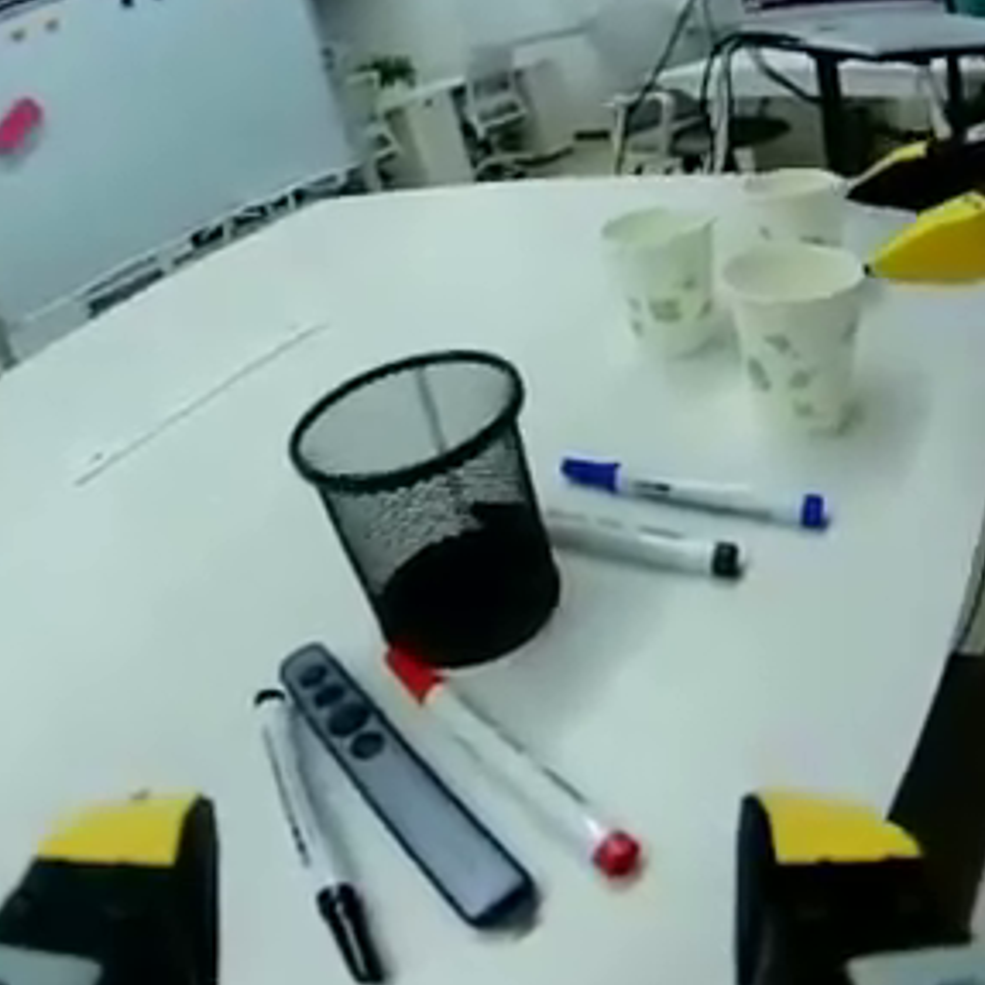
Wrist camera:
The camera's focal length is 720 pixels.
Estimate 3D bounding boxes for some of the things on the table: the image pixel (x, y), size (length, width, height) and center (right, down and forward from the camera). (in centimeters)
grey remote control: [441, 835]; [14.1, 2.5, 1.5]; [-3.4, 10.1, 23.8] cm

